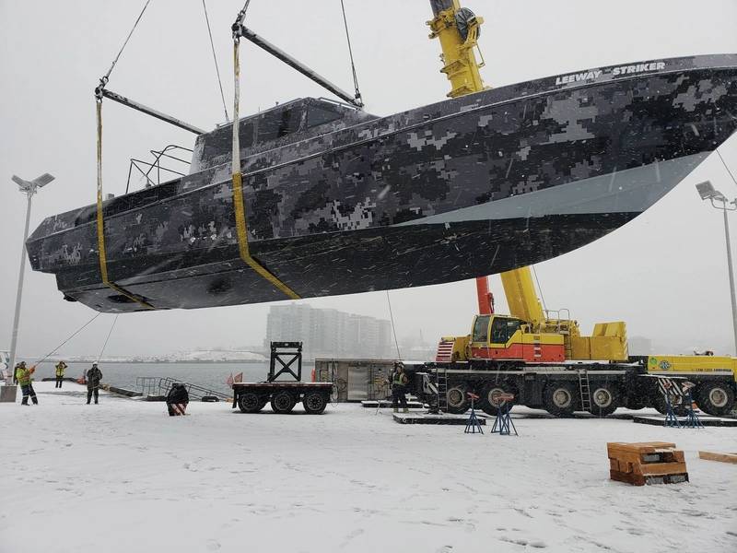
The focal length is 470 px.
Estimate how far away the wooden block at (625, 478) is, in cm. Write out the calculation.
Edge pixels: (609, 473), (645, 482)
Real span ≈ 38.8 cm
Span in pixels = sqrt((645 - 609)^2 + (482 - 473)^2) = 37 px
Distance = focal length * real span / span in pixels = 470 * 38.8 / 37 = 492.9 cm
